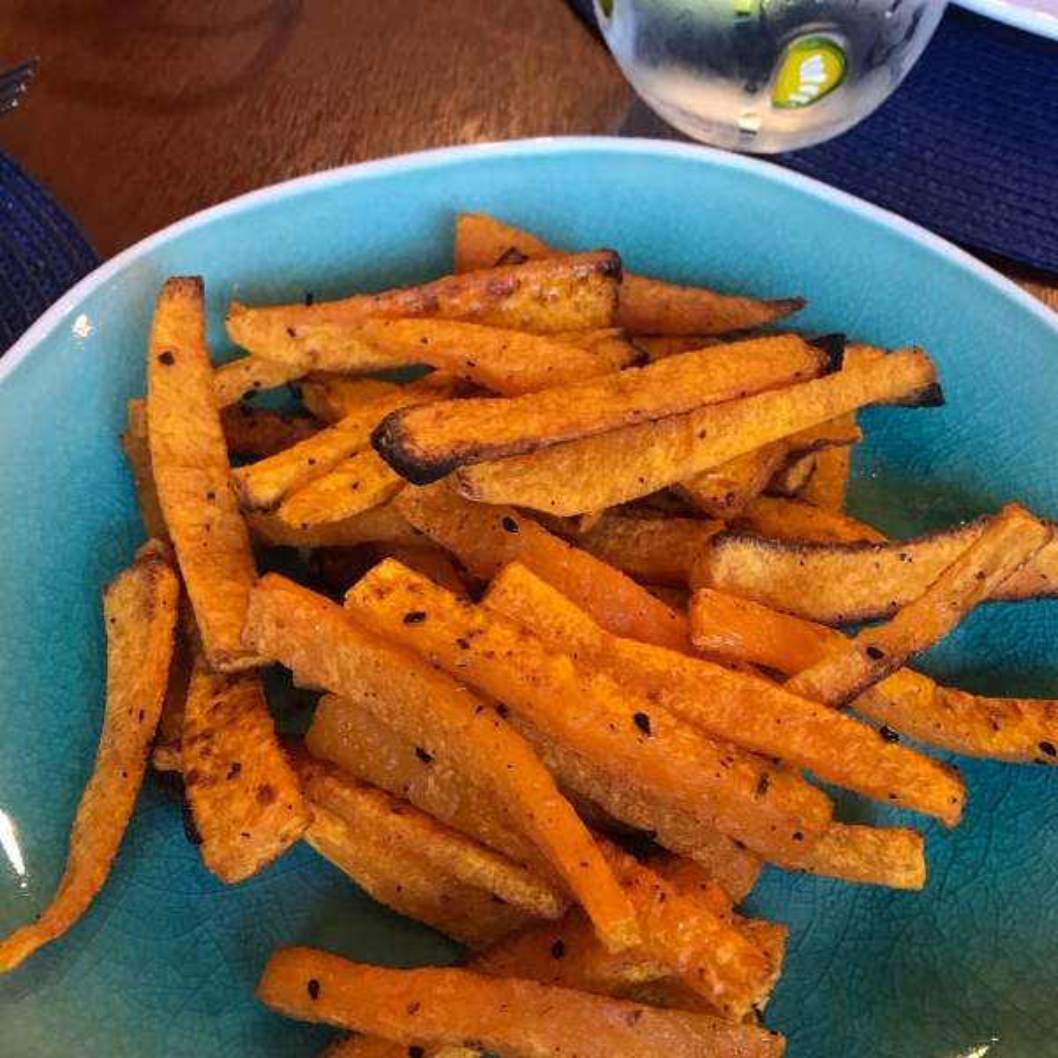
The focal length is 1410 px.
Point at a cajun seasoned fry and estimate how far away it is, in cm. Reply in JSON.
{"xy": [593, 713], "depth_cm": 24.0}
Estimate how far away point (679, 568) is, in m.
0.275
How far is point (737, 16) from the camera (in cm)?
31.5
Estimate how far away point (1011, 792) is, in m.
0.281
